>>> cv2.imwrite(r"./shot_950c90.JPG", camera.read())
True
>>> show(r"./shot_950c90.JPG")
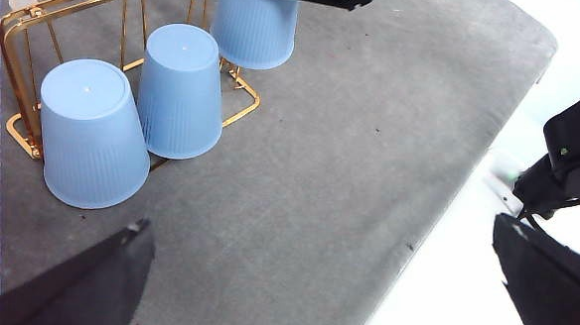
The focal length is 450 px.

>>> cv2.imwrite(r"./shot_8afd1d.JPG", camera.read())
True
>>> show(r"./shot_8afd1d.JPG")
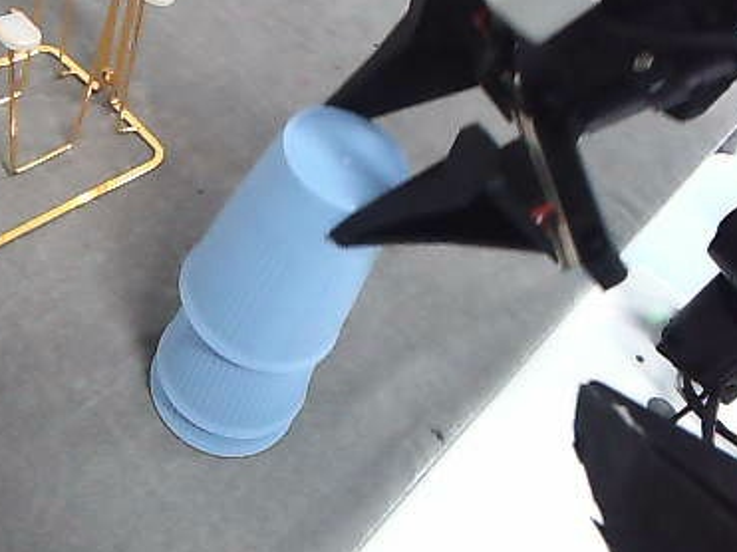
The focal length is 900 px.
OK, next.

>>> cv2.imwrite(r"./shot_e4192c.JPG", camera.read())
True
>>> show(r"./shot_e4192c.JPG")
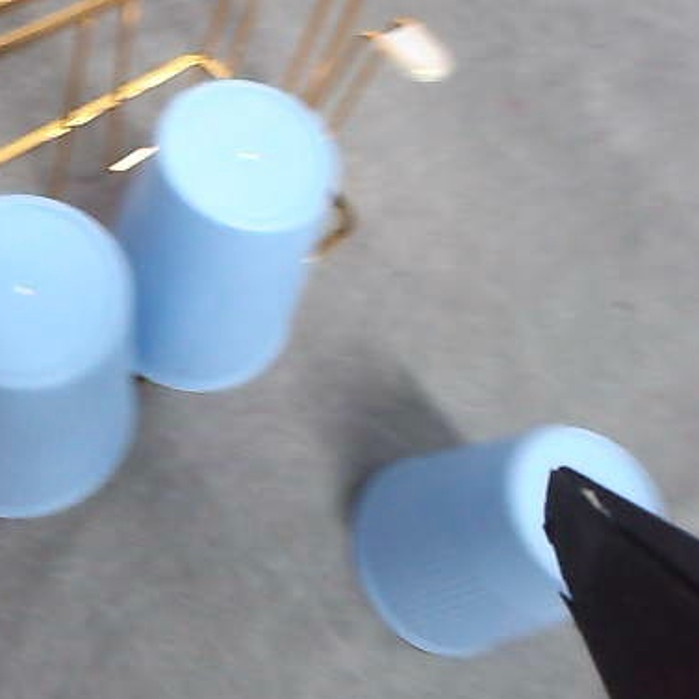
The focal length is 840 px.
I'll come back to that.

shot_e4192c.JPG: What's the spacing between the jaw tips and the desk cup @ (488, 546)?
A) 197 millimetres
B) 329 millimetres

A

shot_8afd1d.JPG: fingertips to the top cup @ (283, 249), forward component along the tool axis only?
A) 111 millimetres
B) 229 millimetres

B

